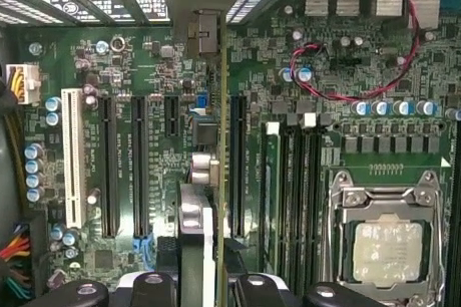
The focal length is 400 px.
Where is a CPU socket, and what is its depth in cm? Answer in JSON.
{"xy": [384, 228], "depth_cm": 24.9}
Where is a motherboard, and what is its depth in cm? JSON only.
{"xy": [339, 190], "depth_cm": 25.1}
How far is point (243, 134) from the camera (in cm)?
24.6
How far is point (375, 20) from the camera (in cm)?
22.9
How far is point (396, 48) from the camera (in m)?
0.242
